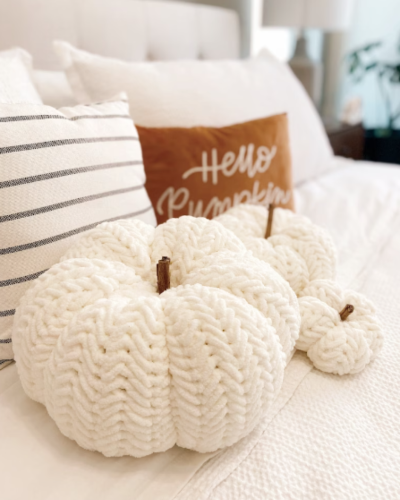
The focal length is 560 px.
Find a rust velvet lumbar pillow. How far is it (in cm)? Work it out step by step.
Location: (217, 166)
Edge pixels: (147, 174), (289, 160)
Size in pixels = √((289 - 147)² + (174 - 160)²) = 143 px
Actual size ≈ 26.4 cm
Distance from the camera = focal length × actual size / size in pixels = 560 × 26.4 / 143 = 103.4 cm
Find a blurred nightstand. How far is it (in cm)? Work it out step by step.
Location: (345, 138)
Edge pixels: (323, 119), (363, 155)
Size in pixels = √((363 - 323)² + (155 - 119)²) = 54 px
Actual size ≈ 20.2 cm
Distance from the camera = focal length × actual size / size in pixels = 560 × 20.2 / 54 = 209.5 cm
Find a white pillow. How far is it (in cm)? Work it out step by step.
Location: (206, 97)
Edge pixels: (62, 61), (322, 125)
Size in pixels = √((322 - 62)² + (125 - 61)²) = 268 px
Actual size ≈ 57.1 cm
Distance from the camera = focal length × actual size / size in pixels = 560 × 57.1 / 268 = 119.3 cm
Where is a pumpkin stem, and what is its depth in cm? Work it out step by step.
Location: (163, 274)
Edge pixels: (161, 293), (164, 257)
Size in pixels = √((164 - 161)² + (293 - 257)²) = 36 px
Actual size ≈ 4.4 cm
Distance from the camera = focal length × actual size / size in pixels = 560 × 4.4 / 36 = 68.4 cm
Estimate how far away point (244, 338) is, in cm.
61.8
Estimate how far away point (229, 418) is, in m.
0.62
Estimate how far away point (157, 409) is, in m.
0.61
